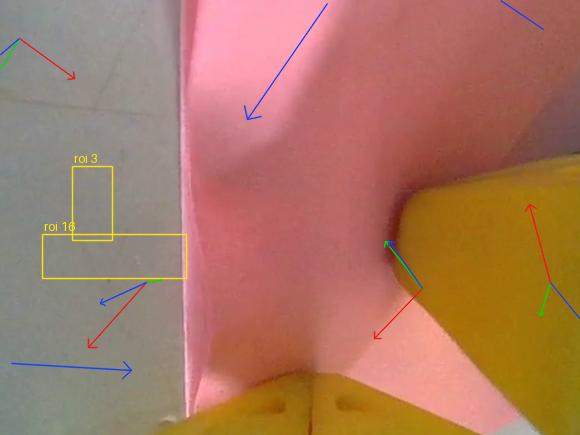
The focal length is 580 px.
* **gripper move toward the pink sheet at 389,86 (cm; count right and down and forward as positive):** (1.1, -4.8, 1.4)
